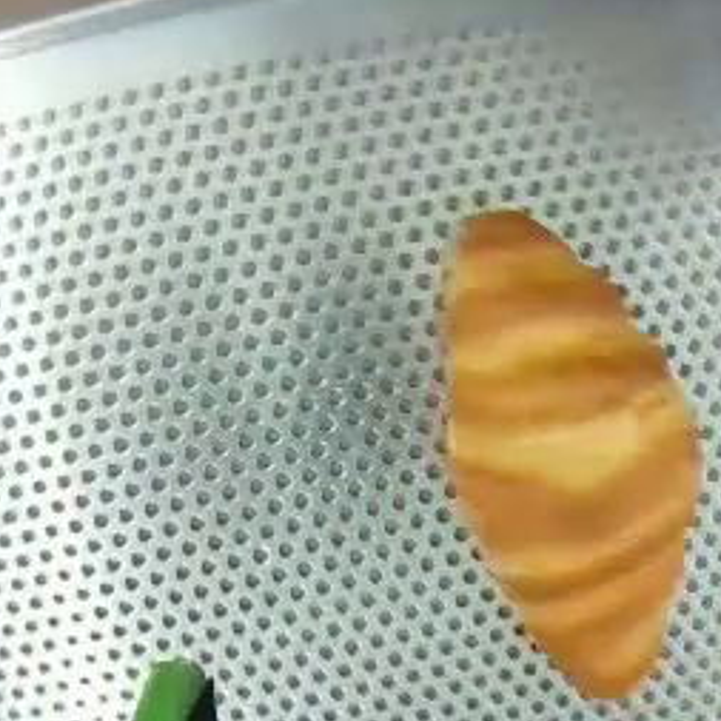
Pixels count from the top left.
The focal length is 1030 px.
In photo terms, if a rope tied to the golden croissant is pulled rightwards, does the golden croissant move toward the centre or away from the centre? away from the centre
Would you be wrong to say the golden croissant is in neither the centre nor the left of the picture? no
Which vertical rule-of-thirds line is the perforated metal tray at pixel (18,323) farther from: right or left? right
